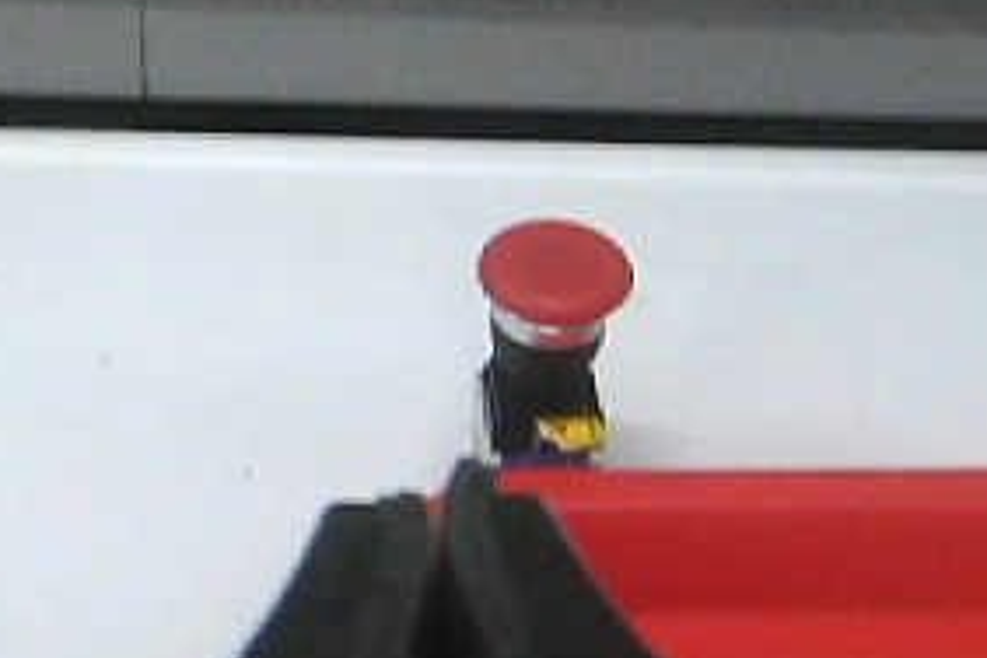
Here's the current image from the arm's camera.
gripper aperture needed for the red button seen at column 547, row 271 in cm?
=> 3.7 cm.
